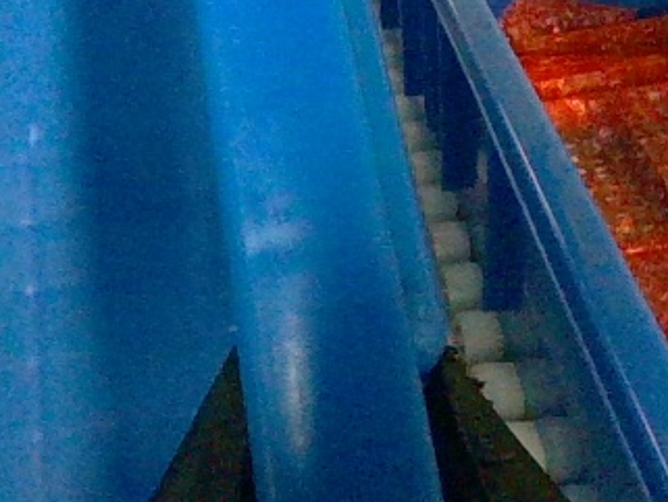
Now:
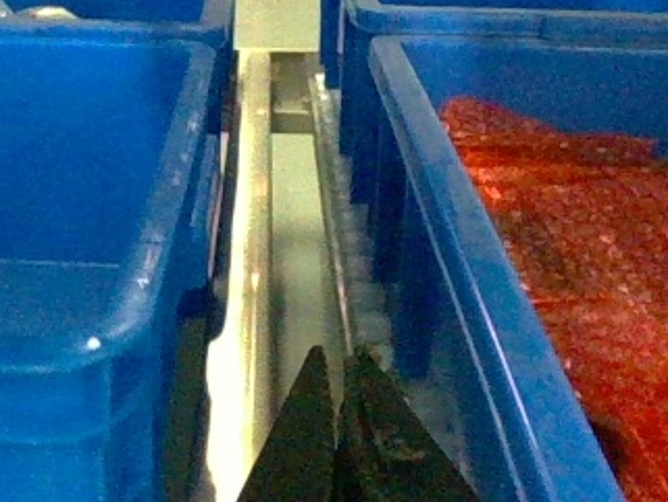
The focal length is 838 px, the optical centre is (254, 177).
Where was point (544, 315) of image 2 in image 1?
[656, 269]
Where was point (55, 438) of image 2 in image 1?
out of view
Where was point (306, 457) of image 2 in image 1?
on the gripper
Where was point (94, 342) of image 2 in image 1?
out of view
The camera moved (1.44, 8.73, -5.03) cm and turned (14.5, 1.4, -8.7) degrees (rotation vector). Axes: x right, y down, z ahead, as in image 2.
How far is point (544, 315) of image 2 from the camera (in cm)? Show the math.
In image 1: (656, 269)
Lens distortion: small
Corrected for the turn = (656, 269) rotated by (-14.5, -1.4, 8.7) degrees = (623, 556)
Disparity in y = 556 - 315 = 241 px
Pixels from centre = 556 - 177 = 379 px
Depth = (focal length * move down - pixels from centre * move ahead) / disparity = (838 * 8.73 - 379 * (-5.03)) / 241 = (7315.74 - (-1906.37)) / 241 = 9222.11 / 241 = 38.3 cm
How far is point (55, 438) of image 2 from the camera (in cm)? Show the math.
In image 1: out of view, so can't triangulate
Depth: about 23.4 cm
